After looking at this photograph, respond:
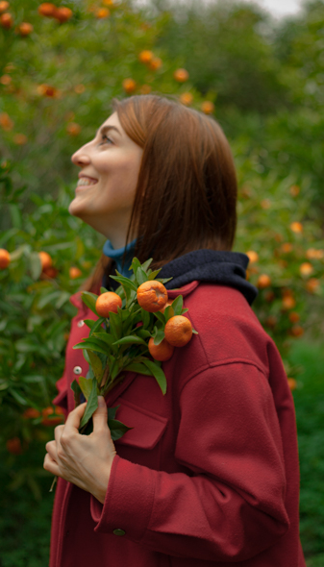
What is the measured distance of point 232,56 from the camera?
8643 millimetres

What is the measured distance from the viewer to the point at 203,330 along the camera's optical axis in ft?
3.16

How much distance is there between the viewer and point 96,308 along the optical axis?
1.00 m

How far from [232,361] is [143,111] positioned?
673 mm

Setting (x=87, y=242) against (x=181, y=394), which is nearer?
(x=181, y=394)

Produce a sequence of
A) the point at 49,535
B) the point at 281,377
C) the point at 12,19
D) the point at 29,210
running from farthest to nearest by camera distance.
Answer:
the point at 29,210 → the point at 49,535 → the point at 12,19 → the point at 281,377

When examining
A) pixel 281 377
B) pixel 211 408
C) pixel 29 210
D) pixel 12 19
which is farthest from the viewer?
pixel 29 210

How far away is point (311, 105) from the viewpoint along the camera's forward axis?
544 centimetres

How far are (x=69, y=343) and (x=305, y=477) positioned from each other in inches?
90.4

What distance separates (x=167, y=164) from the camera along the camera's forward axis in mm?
1149

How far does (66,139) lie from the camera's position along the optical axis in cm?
313

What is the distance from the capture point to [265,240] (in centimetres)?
258

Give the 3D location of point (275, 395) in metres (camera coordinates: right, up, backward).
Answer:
(0.25, -0.25, -1.09)

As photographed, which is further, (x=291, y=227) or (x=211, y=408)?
(x=291, y=227)

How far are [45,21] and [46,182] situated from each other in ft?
3.55

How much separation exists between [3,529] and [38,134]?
233 cm

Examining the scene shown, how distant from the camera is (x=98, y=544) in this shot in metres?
1.08

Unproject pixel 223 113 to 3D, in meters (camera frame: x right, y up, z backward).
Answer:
(1.13, 3.11, -8.98)

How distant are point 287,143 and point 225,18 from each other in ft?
17.8

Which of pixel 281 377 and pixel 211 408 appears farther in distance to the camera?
pixel 281 377

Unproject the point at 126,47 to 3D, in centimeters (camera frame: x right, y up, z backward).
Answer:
(-23, 153, -316)

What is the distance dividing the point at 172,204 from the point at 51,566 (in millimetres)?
891

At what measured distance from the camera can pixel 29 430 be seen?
73.8 inches
